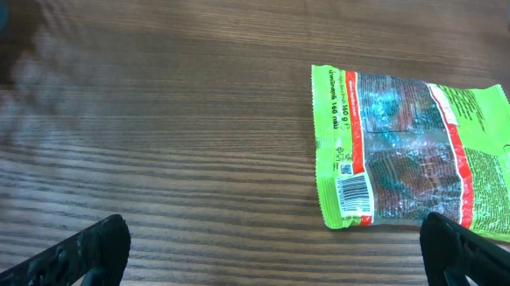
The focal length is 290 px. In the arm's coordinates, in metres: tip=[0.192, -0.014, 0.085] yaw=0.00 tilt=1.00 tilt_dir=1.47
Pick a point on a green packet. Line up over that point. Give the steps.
Green packet: at (422, 150)
Going straight down, the gripper lands at: (250, 260)
Error right in the picture: about 0.121 m
Error up in the picture: about 0.075 m
Picture right, in the arm's axes = (cos(yaw), sin(yaw)) = (cos(0.00), sin(0.00)) = (1.000, 0.000)
Picture up, in the arm's axes = (-sin(yaw), cos(yaw)) = (0.000, 1.000)
Move = error right * picture right + error up * picture up = 0.121 * (1.000, 0.000) + 0.075 * (0.000, 1.000) = (0.121, 0.075) m
New position = tip + move = (0.192, -0.014) + (0.121, 0.075) = (0.313, 0.061) m
Distance to move = sqrt(0.121^2 + 0.075^2) = 0.142 m
Already lined up (within 0.02 m)? 0.142 >= 0.02, so no
